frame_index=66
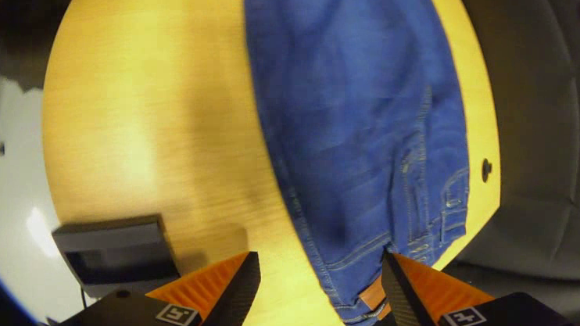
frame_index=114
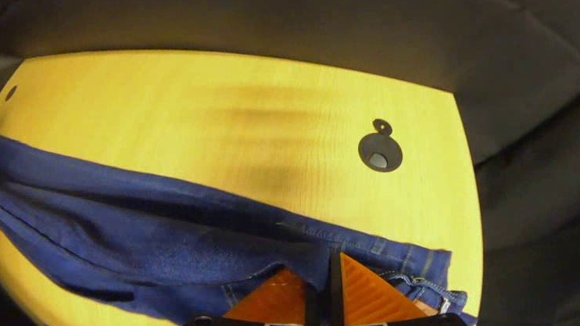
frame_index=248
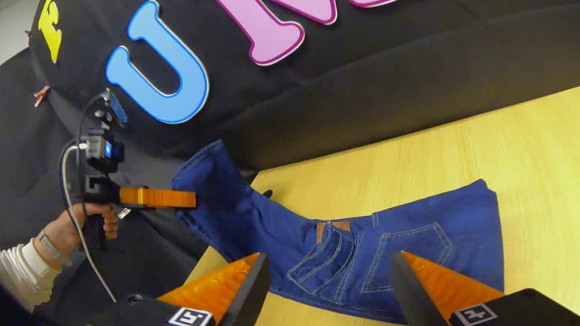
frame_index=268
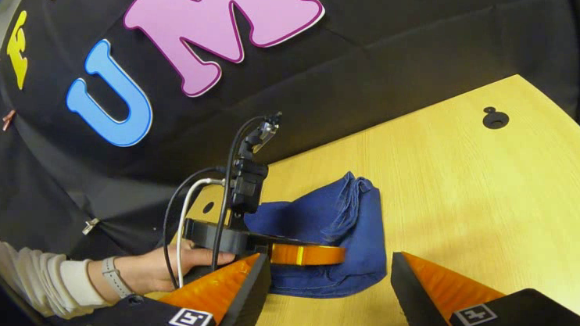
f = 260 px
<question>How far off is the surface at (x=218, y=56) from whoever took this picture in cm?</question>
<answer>46.2</answer>
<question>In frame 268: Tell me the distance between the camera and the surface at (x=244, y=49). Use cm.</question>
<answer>44.4</answer>
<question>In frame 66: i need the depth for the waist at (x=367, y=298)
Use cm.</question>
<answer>19.4</answer>
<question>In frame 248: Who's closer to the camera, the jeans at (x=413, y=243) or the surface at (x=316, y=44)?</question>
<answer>jeans at (x=413, y=243)</answer>
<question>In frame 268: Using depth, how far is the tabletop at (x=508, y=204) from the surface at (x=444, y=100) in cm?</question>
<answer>31.4</answer>
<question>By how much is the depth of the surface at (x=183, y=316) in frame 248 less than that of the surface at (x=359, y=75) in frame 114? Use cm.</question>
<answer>26.1</answer>
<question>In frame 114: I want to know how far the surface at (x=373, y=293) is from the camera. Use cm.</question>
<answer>8.7</answer>
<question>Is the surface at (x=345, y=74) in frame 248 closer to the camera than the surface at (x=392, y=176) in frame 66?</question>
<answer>Nope</answer>
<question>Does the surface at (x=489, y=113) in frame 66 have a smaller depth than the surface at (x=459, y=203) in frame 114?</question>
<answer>Nope</answer>
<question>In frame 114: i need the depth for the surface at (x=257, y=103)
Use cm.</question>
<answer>29.6</answer>
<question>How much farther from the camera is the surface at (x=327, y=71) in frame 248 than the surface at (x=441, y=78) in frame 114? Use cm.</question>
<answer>13.2</answer>
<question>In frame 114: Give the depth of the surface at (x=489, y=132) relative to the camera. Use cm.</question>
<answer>36.9</answer>
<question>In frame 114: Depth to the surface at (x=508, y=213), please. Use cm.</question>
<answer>39.6</answer>
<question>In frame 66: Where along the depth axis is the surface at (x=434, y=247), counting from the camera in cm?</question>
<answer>27.1</answer>
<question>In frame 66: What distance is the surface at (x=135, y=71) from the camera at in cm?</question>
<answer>12.8</answer>
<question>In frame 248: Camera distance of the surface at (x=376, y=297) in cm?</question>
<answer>25.1</answer>
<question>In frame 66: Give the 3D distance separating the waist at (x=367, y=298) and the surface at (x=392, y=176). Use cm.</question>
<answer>13.5</answer>
